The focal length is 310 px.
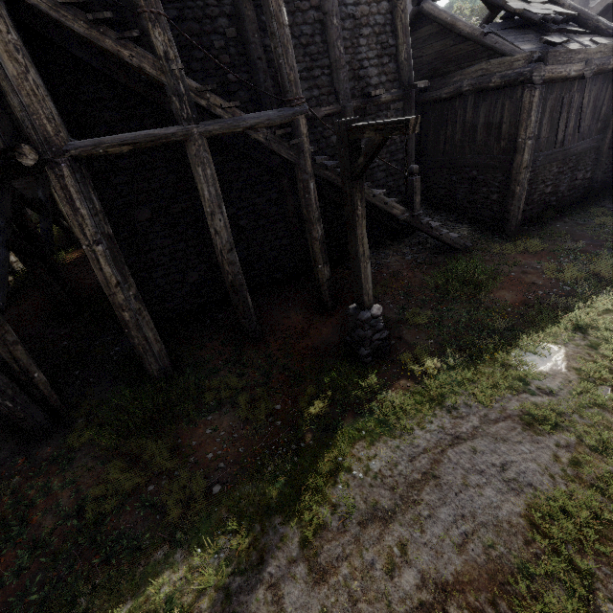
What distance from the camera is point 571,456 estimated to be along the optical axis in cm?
451

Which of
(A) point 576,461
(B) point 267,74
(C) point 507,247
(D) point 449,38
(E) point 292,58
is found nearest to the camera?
(A) point 576,461

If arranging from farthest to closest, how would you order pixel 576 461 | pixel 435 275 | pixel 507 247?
pixel 507 247, pixel 435 275, pixel 576 461

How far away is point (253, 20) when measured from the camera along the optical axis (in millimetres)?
7477

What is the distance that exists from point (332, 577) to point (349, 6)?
40.8 ft

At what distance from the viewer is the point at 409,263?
1067 cm

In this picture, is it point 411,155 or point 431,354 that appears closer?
point 431,354

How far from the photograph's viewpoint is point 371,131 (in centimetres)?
447

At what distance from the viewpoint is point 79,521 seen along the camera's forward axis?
4773mm

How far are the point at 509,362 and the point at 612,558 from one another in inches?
132

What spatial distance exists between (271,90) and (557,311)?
9051 mm

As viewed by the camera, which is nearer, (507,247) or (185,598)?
(185,598)

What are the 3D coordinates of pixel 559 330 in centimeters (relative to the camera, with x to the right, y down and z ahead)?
(551, 53, 666)

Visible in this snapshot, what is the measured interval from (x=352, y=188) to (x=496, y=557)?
549 centimetres

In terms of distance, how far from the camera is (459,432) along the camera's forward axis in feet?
16.5

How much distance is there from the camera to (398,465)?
15.5 ft

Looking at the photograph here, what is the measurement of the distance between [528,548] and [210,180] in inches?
302

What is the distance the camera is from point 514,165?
10.4 meters

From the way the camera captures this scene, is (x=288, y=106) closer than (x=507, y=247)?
Yes

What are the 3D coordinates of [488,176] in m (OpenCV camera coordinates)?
(6.82, -4.85, 11.45)

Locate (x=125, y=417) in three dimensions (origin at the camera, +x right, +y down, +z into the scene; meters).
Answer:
(-3.43, 2.10, 5.82)

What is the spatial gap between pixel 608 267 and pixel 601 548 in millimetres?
7829

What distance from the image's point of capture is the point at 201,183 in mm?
6336
